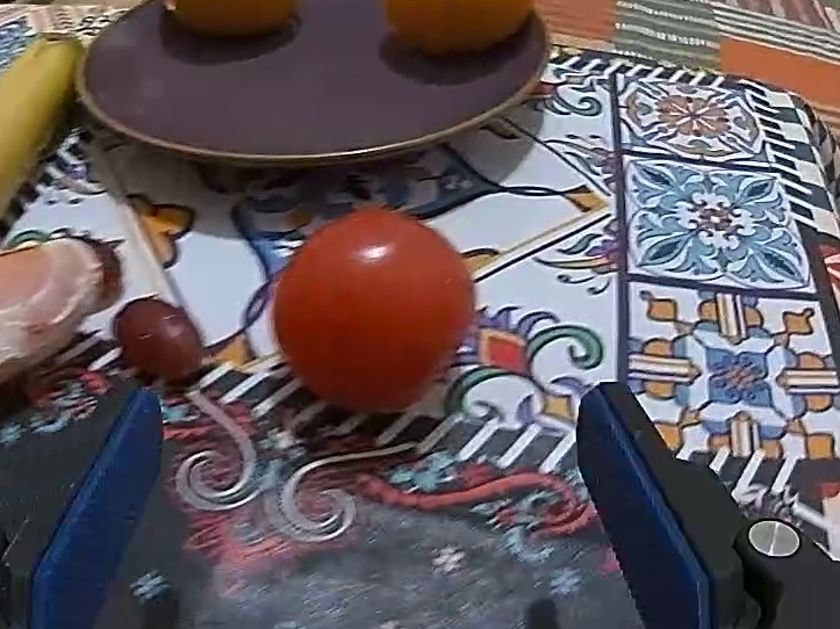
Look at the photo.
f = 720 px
Prompt: Of the red tomato at <375, 306> or the dark date at <160, 339>, which one would someone be wrong to call the one on the left in this photo?
a: the red tomato
b: the dark date
Response: a

Prompt: If a robot asked for the leftmost of the red tomato at <375, 306> and the dark date at <160, 339> picked the red tomato at <375, 306>, did it make a mistake?
a: yes
b: no
Response: a

